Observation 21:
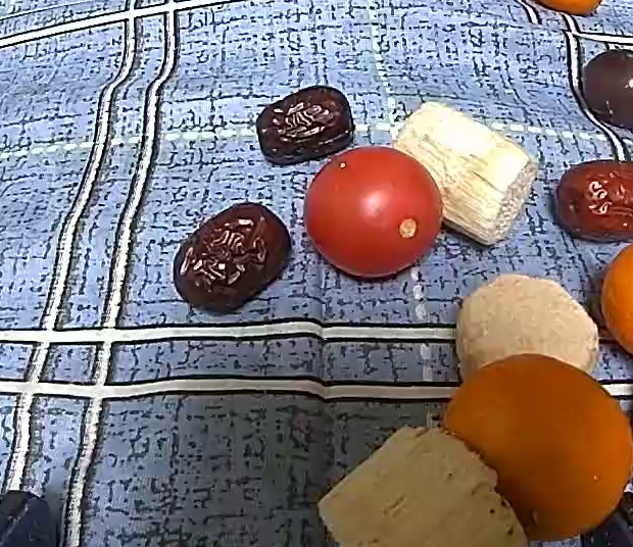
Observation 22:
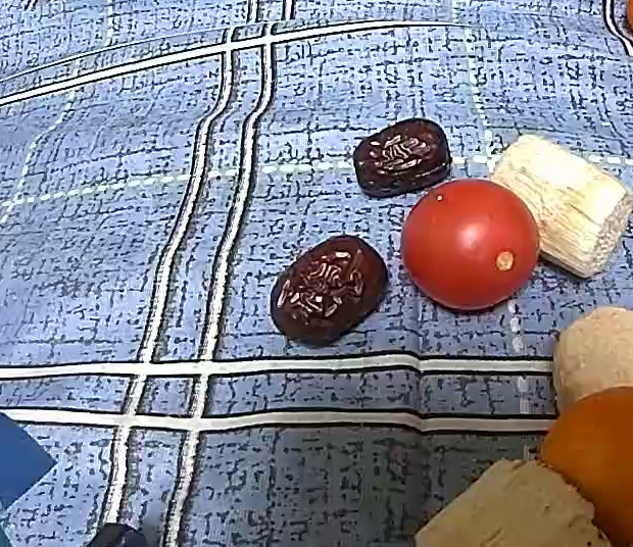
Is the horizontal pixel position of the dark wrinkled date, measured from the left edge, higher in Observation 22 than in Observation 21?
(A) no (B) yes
(B) yes
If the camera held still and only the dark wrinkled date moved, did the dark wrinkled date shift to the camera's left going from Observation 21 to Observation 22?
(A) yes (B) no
(B) no
